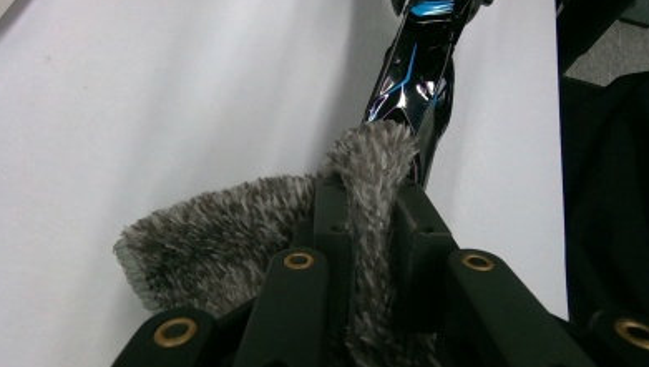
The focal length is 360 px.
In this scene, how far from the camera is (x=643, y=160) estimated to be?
0.27m

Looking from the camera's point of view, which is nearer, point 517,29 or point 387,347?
point 387,347

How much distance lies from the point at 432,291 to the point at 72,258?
0.16 m

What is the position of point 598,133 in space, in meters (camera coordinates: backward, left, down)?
(-0.301, -0.236, -0.043)

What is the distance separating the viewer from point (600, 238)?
256 mm

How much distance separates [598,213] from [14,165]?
0.36m

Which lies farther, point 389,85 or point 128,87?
point 128,87

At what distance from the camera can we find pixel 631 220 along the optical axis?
0.839ft

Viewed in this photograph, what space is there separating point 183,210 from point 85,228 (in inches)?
3.38

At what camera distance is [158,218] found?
112mm

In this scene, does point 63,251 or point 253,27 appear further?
point 253,27

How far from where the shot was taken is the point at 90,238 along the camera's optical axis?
16.5 cm

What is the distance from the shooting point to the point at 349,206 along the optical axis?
8.9cm

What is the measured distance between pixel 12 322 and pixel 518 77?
281mm

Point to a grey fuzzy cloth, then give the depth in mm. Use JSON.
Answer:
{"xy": [223, 229], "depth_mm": 107}

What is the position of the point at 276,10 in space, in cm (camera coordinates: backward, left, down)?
(-20.7, 2.8, -10.0)

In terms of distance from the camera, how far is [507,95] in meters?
0.21

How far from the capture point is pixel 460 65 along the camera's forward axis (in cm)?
20.9
